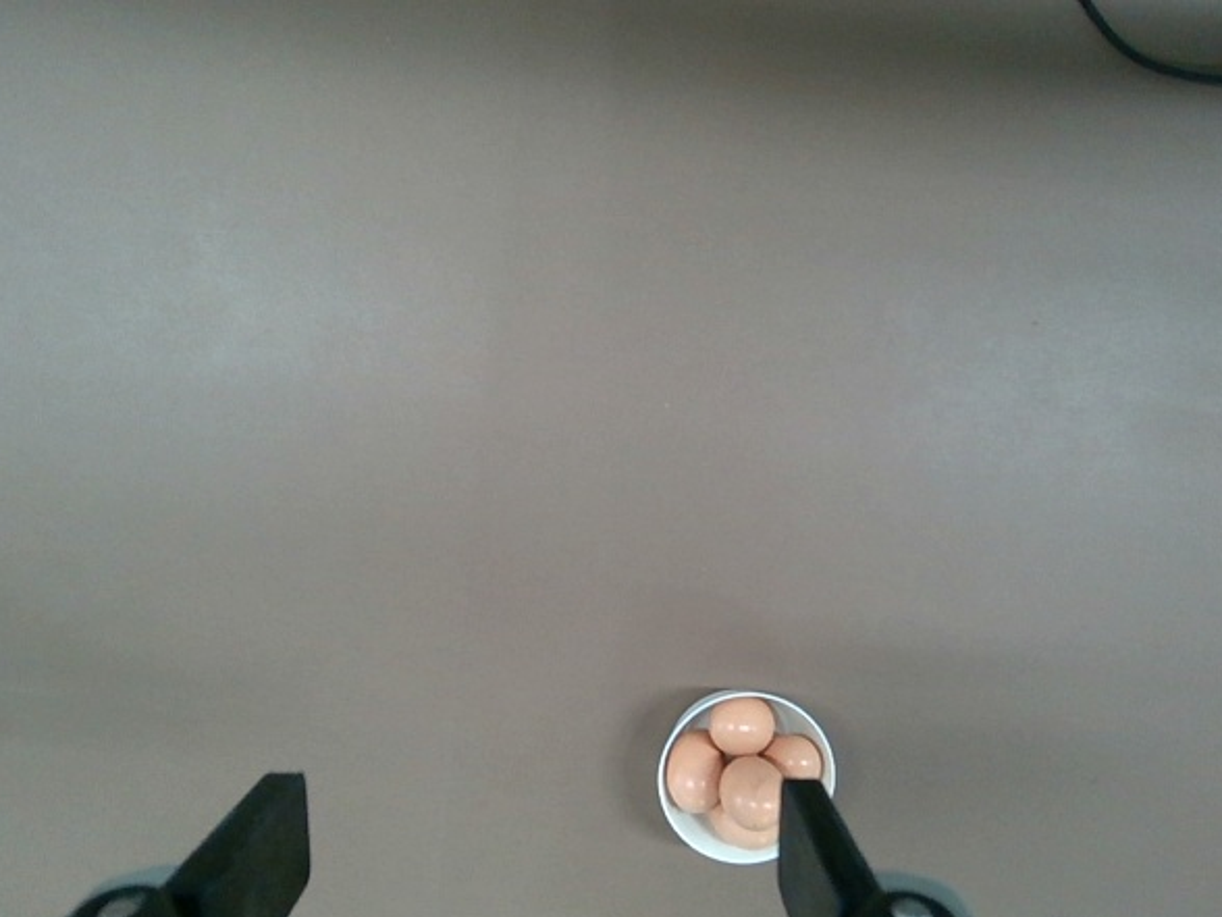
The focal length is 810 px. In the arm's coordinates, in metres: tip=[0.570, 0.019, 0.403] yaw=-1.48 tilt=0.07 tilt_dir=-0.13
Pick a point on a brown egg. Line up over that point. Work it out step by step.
Brown egg: pixel (738, 722)
Spot straight below the gripper: (574, 559)
Error right in the picture ≈ 0.106 m
Error up in the picture ≈ -0.104 m
Picture right, in the arm's axes = (cos(yaw), sin(yaw)) = (cos(-1.48), sin(-1.48)) = (0.091, -0.996)
Picture up, in the arm's axes = (-sin(yaw), cos(yaw)) = (0.996, 0.091)
Move = error right × picture right + error up × picture up = 0.106 × (0.091, -0.996) + (-0.104) × (0.996, 0.091) = (-0.094, -0.115) m
New position = tip + move = (0.570, 0.019) + (-0.094, -0.115) = (0.476, -0.096) m
Length of the move = √((-0.094)² + (-0.115)²) = 0.149 m
Lined up before moving (within 0.02 m)? 0.149 ≥ 0.02, so no
